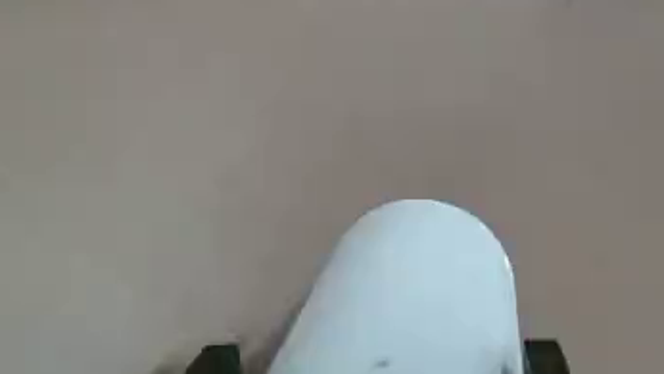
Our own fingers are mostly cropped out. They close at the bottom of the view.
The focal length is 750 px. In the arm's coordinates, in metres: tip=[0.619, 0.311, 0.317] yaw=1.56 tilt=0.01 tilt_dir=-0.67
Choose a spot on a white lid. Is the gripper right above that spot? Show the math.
White lid: at (396, 369)
Going straight down, the gripper lands at: (386, 363)
Gap right in the picture ≈ 0.004 m
Gap up in the picture ≈ 0.016 m
Picture right, in the arm's axes = (cos(yaw), sin(yaw)) = (cos(1.56), sin(1.56)) = (0.011, 1.000)
Picture up, in the arm's axes = (-sin(yaw), cos(yaw)) = (-1.000, 0.011)
Move = gap right × picture right + gap up × picture up = 0.004 × (0.011, 1.000) + 0.016 × (-1.000, 0.011) = (-0.016, 0.004) m
New position = tip + move = (0.619, 0.311) + (-0.016, 0.004) = (0.603, 0.315) m
Distance to move = √((-0.016)² + 0.004²) = 0.016 m
Lined up (within 0.02 m)? 0.016 < 0.02, so yes
